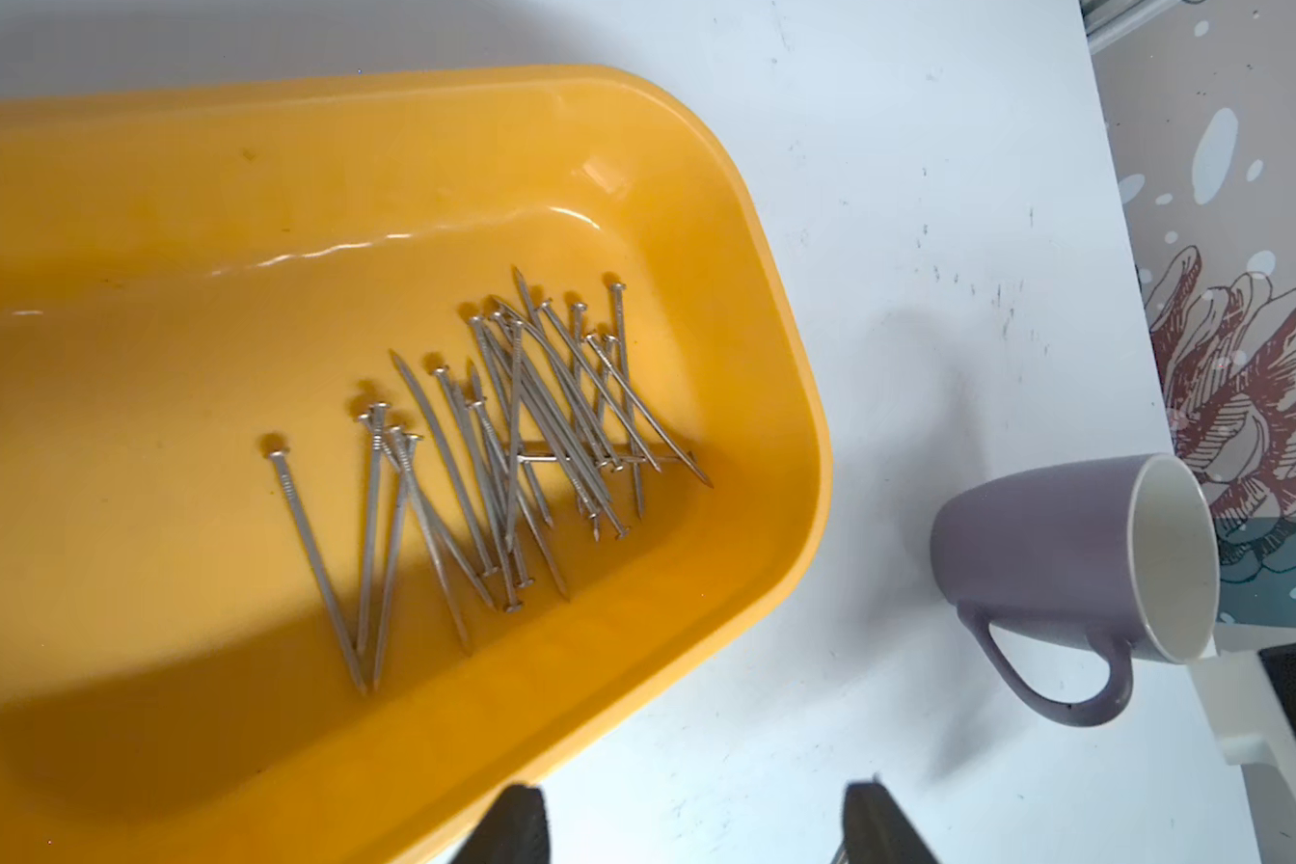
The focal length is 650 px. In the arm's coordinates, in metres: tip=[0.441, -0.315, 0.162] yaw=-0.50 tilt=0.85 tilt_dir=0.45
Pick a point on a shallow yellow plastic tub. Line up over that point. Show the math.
Shallow yellow plastic tub: at (106, 791)
Where the gripper would land: (481, 691)
Offset right in the picture ≈ -0.087 m
Offset up in the picture ≈ -0.019 m
Picture right, in the arm's axes = (cos(yaw), sin(yaw)) = (cos(-0.50), sin(-0.50)) = (0.878, -0.479)
Picture up, in the arm's axes = (-sin(yaw), cos(yaw)) = (0.479, 0.878)
Move = offset right × picture right + offset up × picture up = -0.087 × (0.878, -0.479) + (-0.019) × (0.479, 0.878) = (-0.085, 0.025) m
Goal = tip + move = (0.441, -0.315) + (-0.085, 0.025) = (0.356, -0.290) m
Distance to move = √((-0.085)² + 0.025²) = 0.089 m
Lined up before moving (within 0.02 m)? 0.089 ≥ 0.02, so no
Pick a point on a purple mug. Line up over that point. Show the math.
Purple mug: at (1070, 550)
Where the gripper would land: (481, 691)
Offset right in the picture ≈ 0.230 m
Offset up in the picture ≈ 0.041 m
Picture right, in the arm's axes = (cos(yaw), sin(yaw)) = (cos(-0.50), sin(-0.50)) = (0.878, -0.479)
Picture up, in the arm's axes = (-sin(yaw), cos(yaw)) = (0.479, 0.878)
Move = offset right × picture right + offset up × picture up = 0.230 × (0.878, -0.479) + 0.041 × (0.479, 0.878) = (0.222, -0.074) m
Goal = tip + move = (0.441, -0.315) + (0.222, -0.074) = (0.663, -0.389) m
Distance to move = √(0.222² + (-0.074)²) = 0.234 m
Lined up before moving (within 0.02 m)? 0.234 ≥ 0.02, so no
